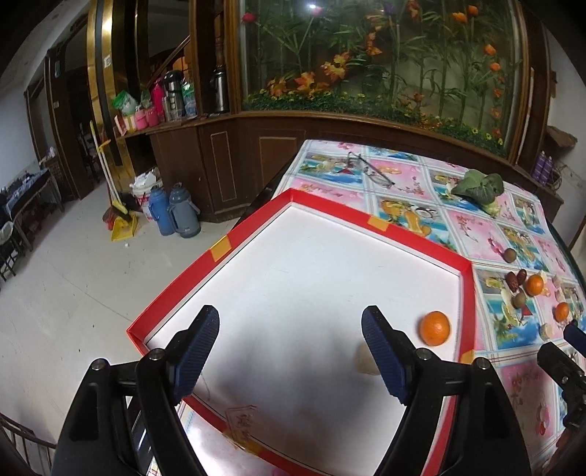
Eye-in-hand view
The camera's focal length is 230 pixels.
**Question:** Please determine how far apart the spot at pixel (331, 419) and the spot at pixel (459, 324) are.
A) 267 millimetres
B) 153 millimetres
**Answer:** B)

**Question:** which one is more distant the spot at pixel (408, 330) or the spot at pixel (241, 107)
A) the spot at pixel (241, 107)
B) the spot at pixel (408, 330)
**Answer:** A)

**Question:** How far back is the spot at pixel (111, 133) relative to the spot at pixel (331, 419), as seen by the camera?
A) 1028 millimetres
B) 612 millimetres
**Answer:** A)

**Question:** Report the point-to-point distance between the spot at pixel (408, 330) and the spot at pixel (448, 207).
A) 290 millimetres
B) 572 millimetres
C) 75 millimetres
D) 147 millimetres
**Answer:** A)

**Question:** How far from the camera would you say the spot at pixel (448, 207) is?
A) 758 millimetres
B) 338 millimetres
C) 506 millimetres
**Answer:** B)

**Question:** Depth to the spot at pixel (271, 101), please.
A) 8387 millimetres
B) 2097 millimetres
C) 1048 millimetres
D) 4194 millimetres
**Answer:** C)

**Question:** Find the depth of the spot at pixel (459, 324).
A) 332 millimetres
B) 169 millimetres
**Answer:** B)

